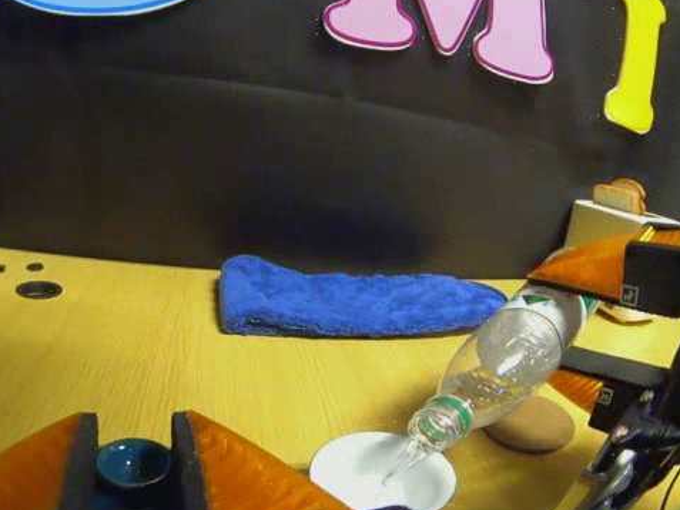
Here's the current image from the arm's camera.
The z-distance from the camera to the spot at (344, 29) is 0.480 m.
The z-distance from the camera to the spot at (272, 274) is 0.596 m.
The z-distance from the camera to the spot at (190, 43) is 0.435 m.
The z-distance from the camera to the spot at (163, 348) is 0.398 m.
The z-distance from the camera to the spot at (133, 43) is 0.412 m.
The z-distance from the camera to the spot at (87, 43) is 0.392 m.
